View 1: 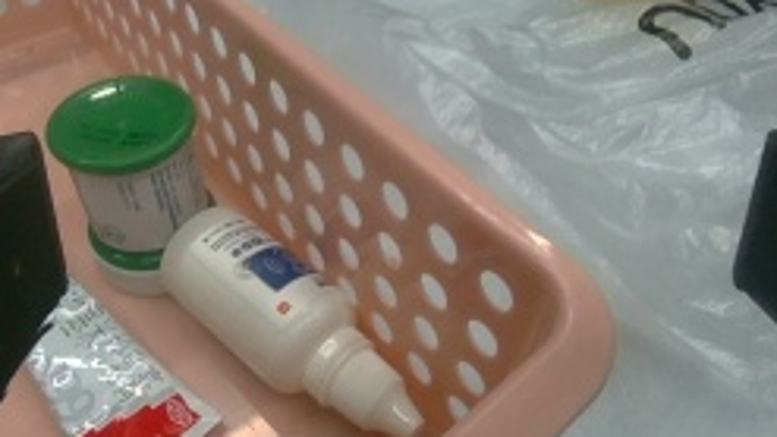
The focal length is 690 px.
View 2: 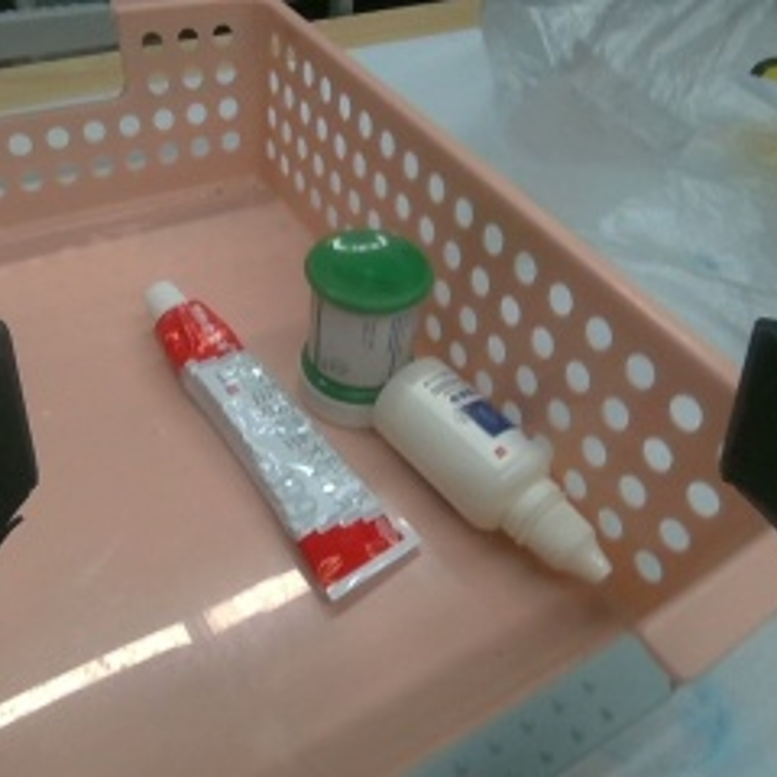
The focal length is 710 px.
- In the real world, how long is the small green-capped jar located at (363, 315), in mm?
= 56
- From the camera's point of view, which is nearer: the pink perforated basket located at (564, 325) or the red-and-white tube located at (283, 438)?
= pink perforated basket
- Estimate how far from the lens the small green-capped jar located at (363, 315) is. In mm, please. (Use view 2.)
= 207
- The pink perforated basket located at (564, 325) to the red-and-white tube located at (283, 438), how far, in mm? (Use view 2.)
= 91
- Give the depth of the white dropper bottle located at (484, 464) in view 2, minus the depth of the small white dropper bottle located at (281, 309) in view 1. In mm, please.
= 29
